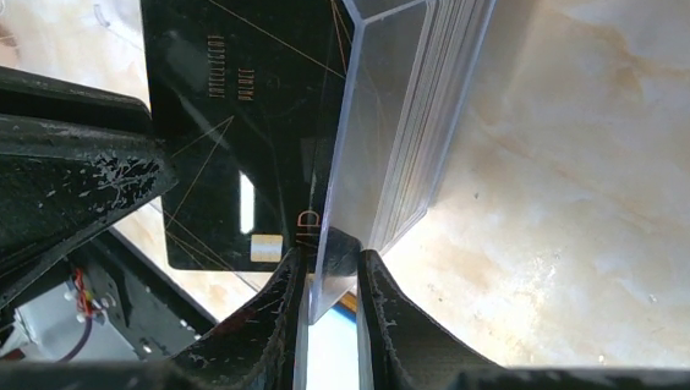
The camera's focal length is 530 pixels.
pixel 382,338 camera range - 8.4 cm
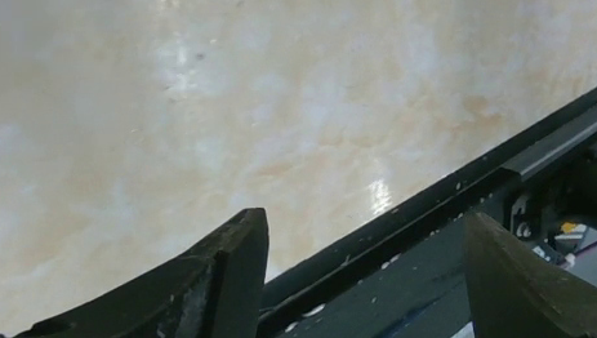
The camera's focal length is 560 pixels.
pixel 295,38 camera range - 26.9 cm
